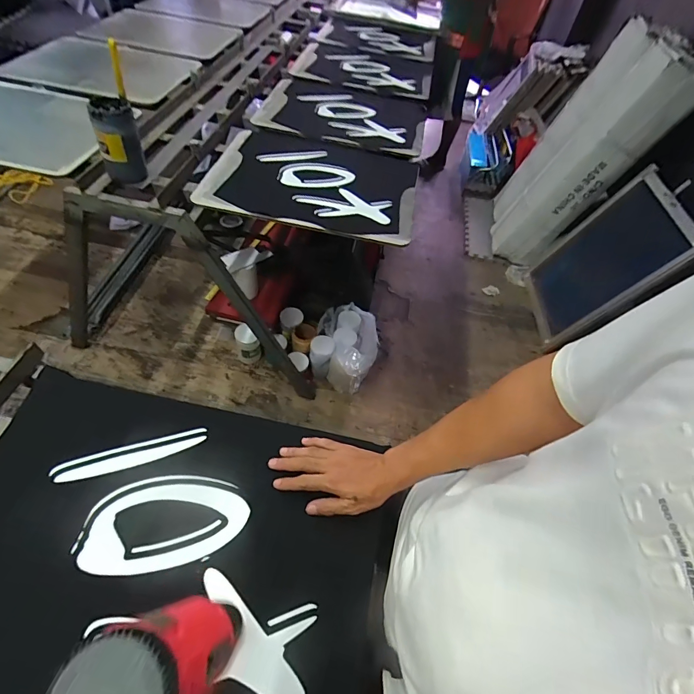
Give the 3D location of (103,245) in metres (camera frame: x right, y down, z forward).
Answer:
(-1.221, -0.509, 1.943)

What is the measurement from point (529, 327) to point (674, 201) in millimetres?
696

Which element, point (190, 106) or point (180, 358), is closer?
point (190, 106)

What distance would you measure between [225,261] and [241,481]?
3.651 feet

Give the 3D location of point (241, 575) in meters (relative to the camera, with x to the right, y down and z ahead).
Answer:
(-0.137, 0.297, 0.504)

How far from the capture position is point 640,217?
4.835 feet

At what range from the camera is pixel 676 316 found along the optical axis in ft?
0.90

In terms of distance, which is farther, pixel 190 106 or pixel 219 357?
pixel 219 357

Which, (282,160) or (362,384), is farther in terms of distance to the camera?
(362,384)

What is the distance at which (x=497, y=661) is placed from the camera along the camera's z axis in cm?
26.2

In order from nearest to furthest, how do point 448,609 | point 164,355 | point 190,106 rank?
point 448,609 < point 190,106 < point 164,355

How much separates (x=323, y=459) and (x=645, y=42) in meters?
1.89

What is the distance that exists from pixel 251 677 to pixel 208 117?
1.51 metres

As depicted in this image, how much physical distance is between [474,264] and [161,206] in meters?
1.54

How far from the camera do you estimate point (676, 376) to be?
220 millimetres

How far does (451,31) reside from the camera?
2.03 meters

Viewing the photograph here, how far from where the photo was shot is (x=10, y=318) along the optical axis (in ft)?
5.30

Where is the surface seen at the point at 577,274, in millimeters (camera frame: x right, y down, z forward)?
(999, -314, 1681)

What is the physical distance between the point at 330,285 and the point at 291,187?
2.615 ft

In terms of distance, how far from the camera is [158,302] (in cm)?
173.0

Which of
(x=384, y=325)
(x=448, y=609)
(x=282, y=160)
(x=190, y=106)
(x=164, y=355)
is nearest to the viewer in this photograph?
(x=448, y=609)

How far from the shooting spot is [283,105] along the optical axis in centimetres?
139.3

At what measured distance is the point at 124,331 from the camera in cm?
162.3
